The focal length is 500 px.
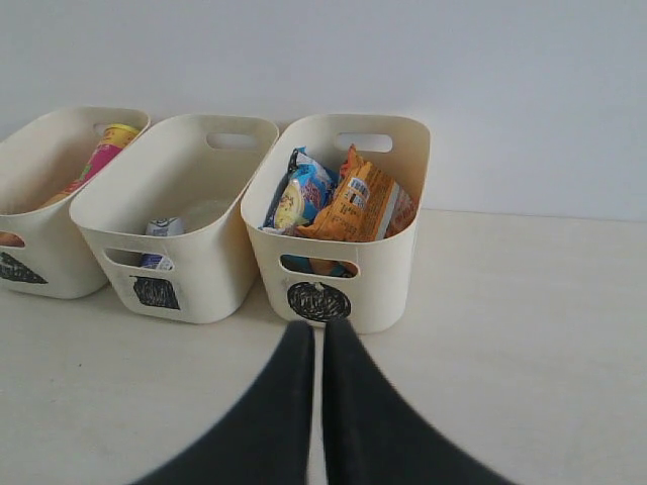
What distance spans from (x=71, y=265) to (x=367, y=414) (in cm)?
57.8

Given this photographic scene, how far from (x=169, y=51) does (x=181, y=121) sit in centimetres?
8.9

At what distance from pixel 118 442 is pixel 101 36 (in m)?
0.481

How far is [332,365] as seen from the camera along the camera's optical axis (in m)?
0.094

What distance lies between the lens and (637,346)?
1.626ft

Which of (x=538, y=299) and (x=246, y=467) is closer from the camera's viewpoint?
(x=246, y=467)

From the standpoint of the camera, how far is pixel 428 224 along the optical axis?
0.672 m

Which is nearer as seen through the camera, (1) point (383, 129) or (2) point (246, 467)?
(2) point (246, 467)

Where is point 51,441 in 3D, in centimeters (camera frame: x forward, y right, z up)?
(47.3, -25.5, -20.8)

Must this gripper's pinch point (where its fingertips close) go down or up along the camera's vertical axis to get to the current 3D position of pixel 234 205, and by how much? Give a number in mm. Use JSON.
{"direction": "up", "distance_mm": 47}

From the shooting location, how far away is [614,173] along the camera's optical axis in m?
0.600

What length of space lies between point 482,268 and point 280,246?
26.9 centimetres

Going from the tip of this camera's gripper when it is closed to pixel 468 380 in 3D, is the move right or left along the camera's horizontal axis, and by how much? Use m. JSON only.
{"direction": "right", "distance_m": 0.142}

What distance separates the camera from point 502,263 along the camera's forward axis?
603 mm

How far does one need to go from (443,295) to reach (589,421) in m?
0.185

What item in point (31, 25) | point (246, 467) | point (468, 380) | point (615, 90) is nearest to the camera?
point (246, 467)

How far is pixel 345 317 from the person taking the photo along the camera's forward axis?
1.694 feet

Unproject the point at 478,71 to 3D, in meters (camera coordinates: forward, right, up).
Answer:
(0.557, 0.174, 0.166)

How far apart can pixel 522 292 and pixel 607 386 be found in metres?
0.128

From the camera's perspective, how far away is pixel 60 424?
0.486 meters

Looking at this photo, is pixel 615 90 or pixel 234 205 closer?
pixel 234 205

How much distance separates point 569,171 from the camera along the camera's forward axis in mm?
611

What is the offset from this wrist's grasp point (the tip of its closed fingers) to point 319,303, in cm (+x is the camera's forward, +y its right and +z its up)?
(39.1, -0.1, -5.3)

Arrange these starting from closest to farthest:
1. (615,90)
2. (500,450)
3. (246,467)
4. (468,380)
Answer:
(246,467)
(500,450)
(468,380)
(615,90)

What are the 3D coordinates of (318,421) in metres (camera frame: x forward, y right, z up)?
(0.106, -0.001, -0.042)

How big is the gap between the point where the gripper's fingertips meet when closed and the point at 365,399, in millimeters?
40

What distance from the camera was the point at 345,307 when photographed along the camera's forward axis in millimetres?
506
